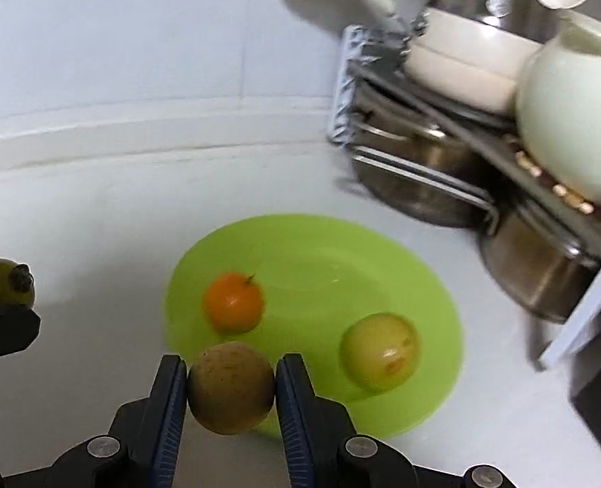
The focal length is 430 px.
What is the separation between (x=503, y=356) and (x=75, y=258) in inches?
14.43

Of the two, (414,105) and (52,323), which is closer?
(52,323)

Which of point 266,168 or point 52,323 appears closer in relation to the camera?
point 52,323

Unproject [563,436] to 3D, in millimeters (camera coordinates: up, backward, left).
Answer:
(-144, -261, -211)

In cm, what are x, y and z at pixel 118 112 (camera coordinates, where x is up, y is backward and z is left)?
(15.5, -44.3, 20.5)

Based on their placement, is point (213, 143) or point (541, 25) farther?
point (213, 143)

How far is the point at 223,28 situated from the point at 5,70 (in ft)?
0.829

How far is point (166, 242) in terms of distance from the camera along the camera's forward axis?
14.05 inches

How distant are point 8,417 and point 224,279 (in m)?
0.169

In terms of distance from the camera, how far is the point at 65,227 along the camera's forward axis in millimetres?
348

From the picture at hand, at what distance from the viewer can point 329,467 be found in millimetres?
74

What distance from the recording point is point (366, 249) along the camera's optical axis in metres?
0.373

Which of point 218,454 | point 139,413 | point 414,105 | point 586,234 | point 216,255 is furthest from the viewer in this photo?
point 414,105

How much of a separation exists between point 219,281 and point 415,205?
25.2 cm

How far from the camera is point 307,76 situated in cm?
52.0

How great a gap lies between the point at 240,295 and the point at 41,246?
196 mm

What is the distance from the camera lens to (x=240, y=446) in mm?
226

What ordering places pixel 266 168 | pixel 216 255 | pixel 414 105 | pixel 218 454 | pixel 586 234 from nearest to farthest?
pixel 218 454 < pixel 586 234 < pixel 216 255 < pixel 414 105 < pixel 266 168

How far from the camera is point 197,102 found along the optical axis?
481 mm

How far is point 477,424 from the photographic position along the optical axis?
26.3cm

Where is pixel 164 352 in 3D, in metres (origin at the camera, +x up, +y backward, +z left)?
(-0.073, -0.268, 0.089)

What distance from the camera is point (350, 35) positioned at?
46.3 cm

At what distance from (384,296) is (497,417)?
134 mm
